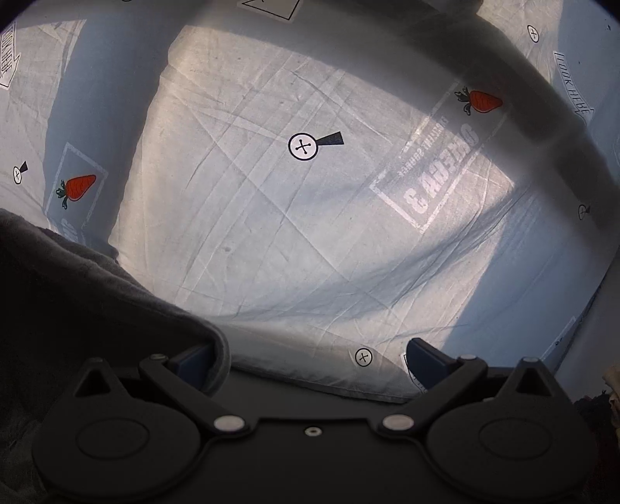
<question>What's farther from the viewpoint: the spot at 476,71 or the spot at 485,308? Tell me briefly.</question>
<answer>The spot at 485,308, by depth.</answer>
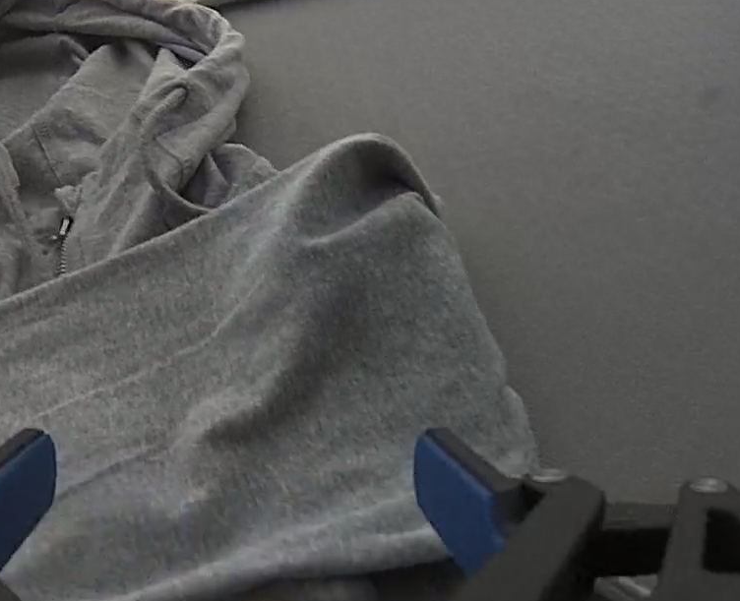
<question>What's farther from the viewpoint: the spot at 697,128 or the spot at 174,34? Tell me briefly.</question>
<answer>The spot at 174,34, by depth.</answer>
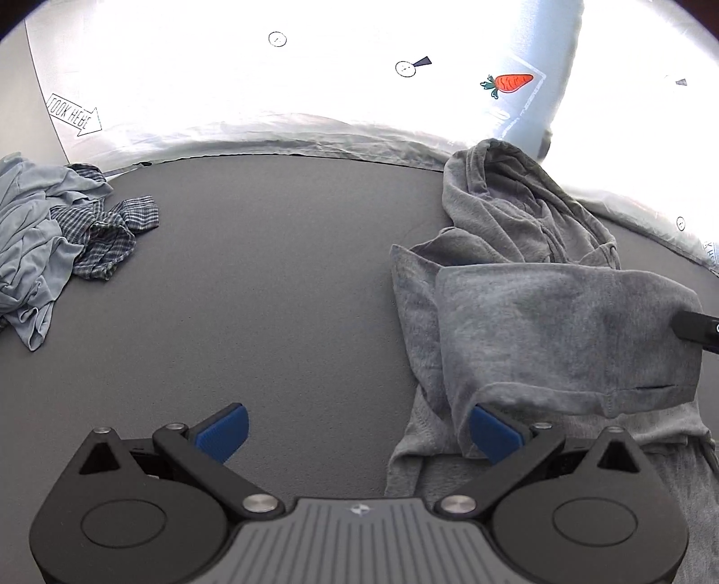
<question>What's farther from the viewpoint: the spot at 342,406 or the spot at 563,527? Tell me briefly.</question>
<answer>The spot at 342,406, by depth.</answer>
